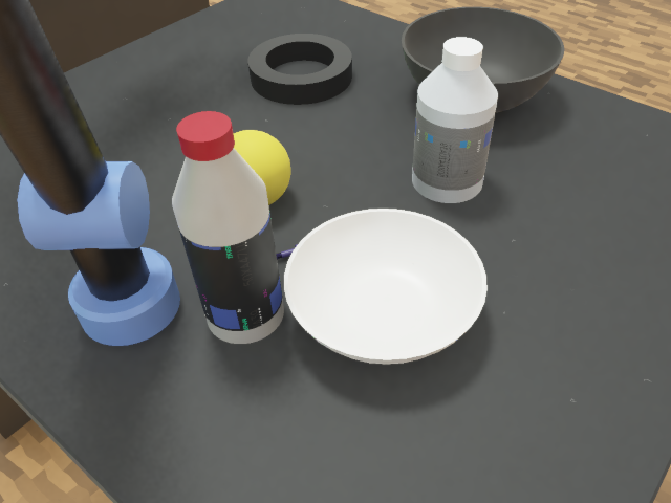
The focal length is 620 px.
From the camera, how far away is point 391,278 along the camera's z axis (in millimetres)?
475

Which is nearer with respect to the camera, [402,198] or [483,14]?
[402,198]

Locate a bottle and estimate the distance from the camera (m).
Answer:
(226,232), 0.365 m

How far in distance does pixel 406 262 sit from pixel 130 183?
0.21 m

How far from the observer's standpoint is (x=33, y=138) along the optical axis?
1.055ft

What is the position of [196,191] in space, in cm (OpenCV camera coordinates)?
(-7.9, -3.4, 35.5)

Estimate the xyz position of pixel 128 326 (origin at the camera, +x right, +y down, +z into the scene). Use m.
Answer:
(-0.142, 0.051, 0.428)

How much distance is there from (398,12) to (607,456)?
2.22 meters

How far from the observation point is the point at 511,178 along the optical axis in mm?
561

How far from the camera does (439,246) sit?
0.47 metres

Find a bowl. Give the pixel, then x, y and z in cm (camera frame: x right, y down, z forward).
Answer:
(385, 285), at (3.8, 2.6, 47.0)

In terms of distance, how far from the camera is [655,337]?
16.97 inches

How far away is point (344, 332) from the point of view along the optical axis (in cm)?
44.0

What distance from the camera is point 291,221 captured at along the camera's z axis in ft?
1.74

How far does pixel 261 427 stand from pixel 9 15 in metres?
0.27

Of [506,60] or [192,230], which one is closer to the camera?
[192,230]

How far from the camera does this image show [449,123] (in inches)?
19.00

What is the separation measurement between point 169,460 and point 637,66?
209.3cm

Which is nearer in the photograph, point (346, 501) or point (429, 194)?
point (346, 501)
